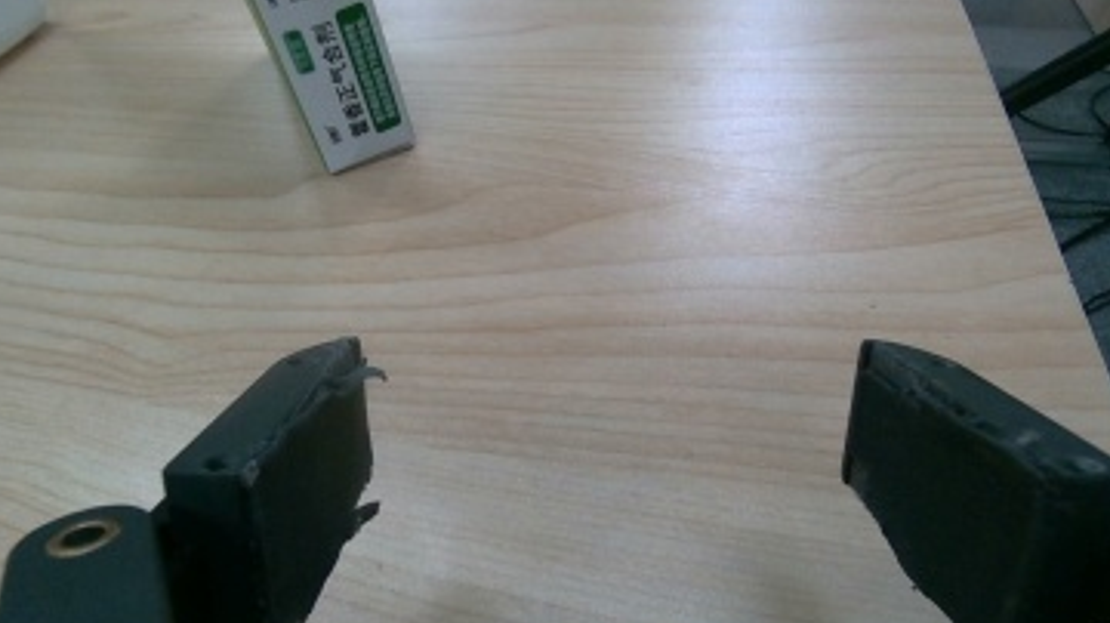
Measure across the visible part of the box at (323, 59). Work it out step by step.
Real size ≈ 2.8 cm
Endpoints: (285, 78), (380, 33)
Apparent size = √((380 − 285)² + (78 − 33)²) = 105 px
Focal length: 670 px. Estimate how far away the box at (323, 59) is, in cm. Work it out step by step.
Depth = focal length × real size / apparent size = 670 × 2.8 / 105 = 17.9 cm
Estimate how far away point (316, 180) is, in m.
0.197
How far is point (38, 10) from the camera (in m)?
0.266
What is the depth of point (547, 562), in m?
0.119
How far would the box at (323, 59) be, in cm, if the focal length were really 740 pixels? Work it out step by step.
Depth = focal length × real size / apparent size = 740 × 2.8 / 105 = 19.7 cm
